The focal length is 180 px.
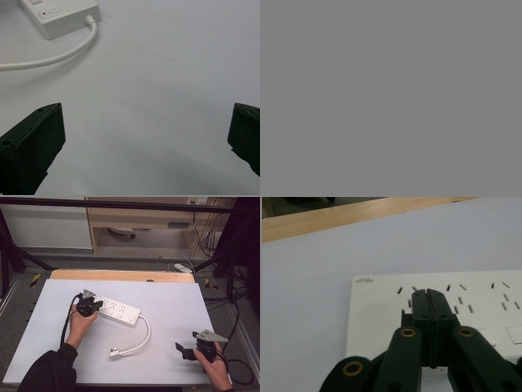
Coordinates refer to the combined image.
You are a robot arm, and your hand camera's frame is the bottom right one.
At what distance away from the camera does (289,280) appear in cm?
19.4

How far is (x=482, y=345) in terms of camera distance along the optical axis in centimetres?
6.2

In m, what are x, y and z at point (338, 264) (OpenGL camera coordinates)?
(-0.060, 0.035, -0.209)

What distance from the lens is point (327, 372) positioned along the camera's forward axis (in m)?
0.14

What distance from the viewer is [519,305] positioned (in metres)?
0.14

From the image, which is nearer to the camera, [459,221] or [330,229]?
[330,229]

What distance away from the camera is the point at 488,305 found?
0.14 metres

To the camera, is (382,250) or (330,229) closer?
(382,250)

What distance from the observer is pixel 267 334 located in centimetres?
15.7

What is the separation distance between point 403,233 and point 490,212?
0.17m

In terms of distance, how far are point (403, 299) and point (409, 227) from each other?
14.9 cm

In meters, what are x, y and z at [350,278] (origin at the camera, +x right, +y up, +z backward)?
(-0.044, 0.017, -0.195)

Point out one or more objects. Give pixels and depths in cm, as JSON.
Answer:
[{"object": "strip", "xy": [520, 315], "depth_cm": 13.9}]

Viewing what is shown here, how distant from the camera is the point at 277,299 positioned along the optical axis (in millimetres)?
179

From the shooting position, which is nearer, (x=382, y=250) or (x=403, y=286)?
(x=403, y=286)

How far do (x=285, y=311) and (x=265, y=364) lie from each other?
0.153 feet

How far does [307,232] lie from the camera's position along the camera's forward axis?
27.8 centimetres

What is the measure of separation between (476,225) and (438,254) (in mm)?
101
